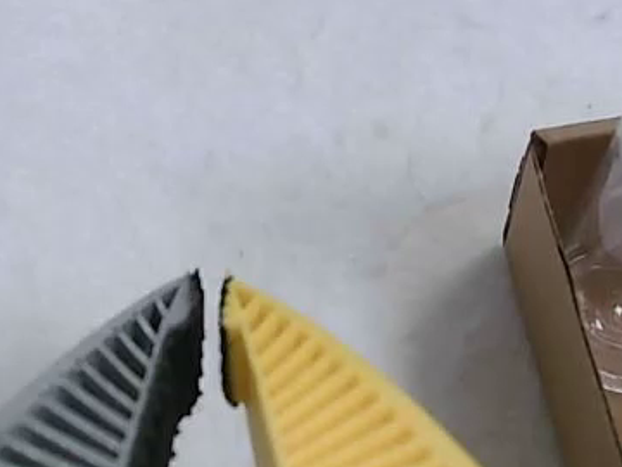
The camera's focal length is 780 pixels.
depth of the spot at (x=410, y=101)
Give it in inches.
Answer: 10.5 in
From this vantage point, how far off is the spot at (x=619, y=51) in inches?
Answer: 10.5 in
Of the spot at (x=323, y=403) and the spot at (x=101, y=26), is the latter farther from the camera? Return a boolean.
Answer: true
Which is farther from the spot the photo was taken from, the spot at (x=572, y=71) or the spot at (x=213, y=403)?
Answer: the spot at (x=572, y=71)
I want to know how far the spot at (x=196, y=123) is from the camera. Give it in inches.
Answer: 10.7 in
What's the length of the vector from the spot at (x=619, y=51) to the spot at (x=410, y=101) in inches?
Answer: 2.8 in
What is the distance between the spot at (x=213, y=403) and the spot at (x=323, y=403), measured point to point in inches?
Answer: 4.8 in
